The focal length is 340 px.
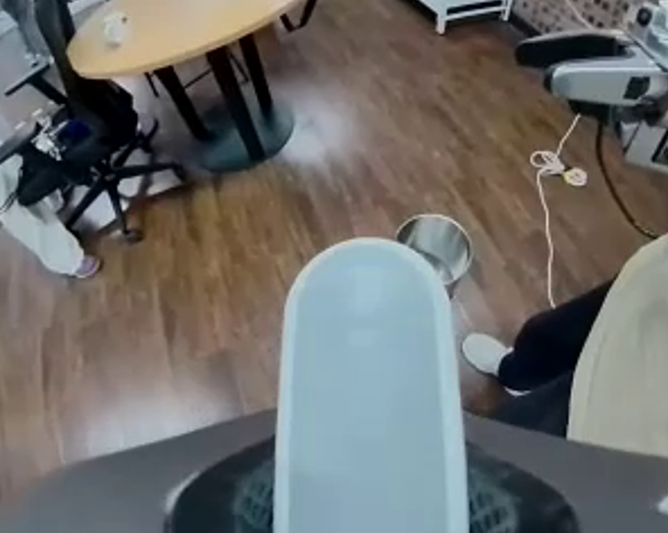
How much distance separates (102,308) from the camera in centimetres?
131.6

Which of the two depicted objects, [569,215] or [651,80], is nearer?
[651,80]

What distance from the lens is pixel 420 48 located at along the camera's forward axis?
1806 mm

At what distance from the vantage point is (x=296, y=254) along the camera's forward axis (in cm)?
132.7

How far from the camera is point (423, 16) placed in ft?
6.442

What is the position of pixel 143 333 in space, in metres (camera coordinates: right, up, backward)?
(-0.749, -0.272, -1.256)

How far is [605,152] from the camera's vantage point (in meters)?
1.366

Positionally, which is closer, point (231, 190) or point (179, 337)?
point (179, 337)

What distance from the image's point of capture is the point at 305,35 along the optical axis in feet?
6.490

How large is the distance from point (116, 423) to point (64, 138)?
1.101 m

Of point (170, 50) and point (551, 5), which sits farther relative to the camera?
point (551, 5)

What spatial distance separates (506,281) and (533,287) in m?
0.110

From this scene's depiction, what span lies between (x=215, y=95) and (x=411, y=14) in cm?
148.6

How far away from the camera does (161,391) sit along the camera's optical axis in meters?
1.156

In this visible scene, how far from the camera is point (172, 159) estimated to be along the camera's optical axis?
63.70 inches

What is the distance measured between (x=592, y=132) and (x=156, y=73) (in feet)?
7.108

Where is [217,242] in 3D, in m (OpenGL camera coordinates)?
(-0.485, 0.094, -1.386)

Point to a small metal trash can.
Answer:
[432,251]
